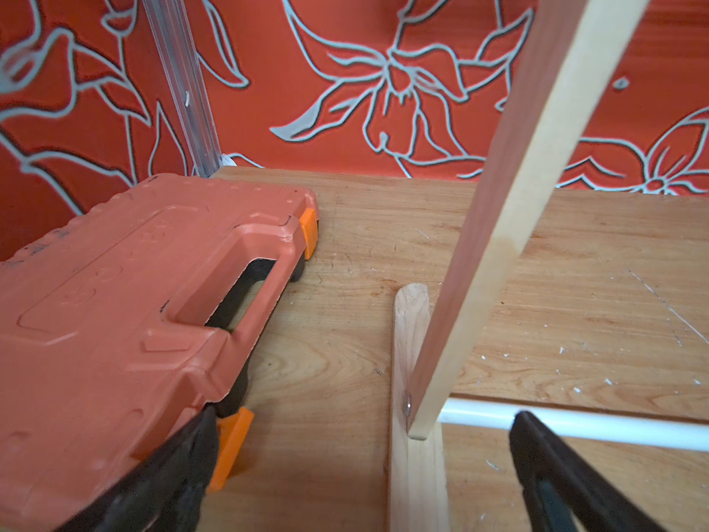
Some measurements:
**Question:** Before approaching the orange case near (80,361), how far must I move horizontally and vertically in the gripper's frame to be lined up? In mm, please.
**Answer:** Shift 141 millimeters to the left and 22 millimeters down.

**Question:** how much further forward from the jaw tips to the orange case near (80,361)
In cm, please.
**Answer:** 4.8 centimeters ahead.

